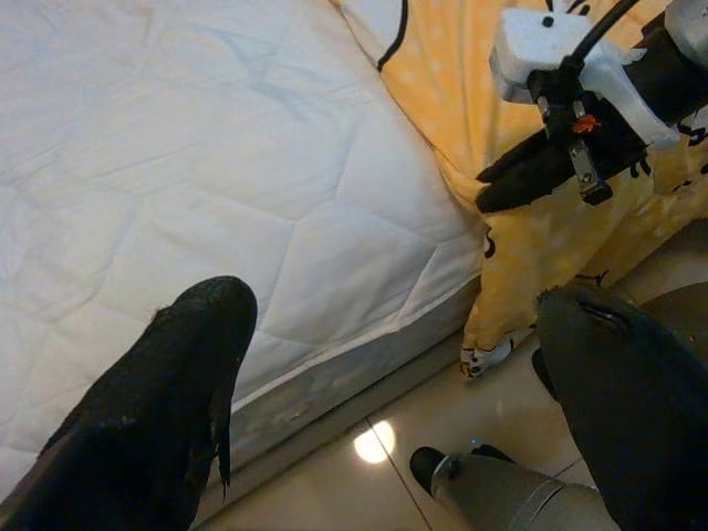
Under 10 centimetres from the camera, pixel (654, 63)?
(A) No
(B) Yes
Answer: (A)
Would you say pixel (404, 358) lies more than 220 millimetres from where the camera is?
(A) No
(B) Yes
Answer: (B)
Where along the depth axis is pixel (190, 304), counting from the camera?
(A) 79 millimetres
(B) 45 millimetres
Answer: (A)
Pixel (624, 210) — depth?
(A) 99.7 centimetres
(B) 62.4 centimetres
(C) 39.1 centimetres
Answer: (C)
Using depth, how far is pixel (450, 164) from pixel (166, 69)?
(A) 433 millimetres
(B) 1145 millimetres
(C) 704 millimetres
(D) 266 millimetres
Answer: (D)
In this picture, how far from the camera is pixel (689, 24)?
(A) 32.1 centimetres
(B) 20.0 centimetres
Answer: (B)
